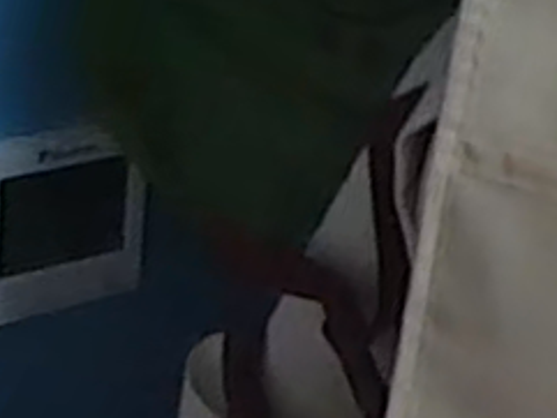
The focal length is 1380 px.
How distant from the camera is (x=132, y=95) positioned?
60.0 centimetres

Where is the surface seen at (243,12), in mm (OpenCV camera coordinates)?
(-15, -84, 589)

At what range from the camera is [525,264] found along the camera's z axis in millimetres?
383

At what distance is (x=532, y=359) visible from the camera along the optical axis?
38.4 cm

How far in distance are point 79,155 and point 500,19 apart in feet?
0.900

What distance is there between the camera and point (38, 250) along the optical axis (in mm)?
614

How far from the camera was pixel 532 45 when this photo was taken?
0.378 metres

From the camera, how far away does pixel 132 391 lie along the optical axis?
0.693m

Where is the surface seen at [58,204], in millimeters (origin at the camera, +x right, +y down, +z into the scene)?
(-98, -2, 612)

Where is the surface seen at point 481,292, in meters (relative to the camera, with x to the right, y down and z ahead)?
(0.057, 0.023, 0.390)

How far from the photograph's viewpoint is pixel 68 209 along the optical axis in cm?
61.6

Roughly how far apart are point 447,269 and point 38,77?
0.254 m

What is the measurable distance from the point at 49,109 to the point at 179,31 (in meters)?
0.067

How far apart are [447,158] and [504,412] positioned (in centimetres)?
7.4

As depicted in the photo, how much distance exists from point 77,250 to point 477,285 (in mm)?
280

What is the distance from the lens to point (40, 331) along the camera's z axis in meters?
0.640

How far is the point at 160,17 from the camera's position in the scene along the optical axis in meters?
0.577

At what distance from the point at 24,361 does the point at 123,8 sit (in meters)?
0.179
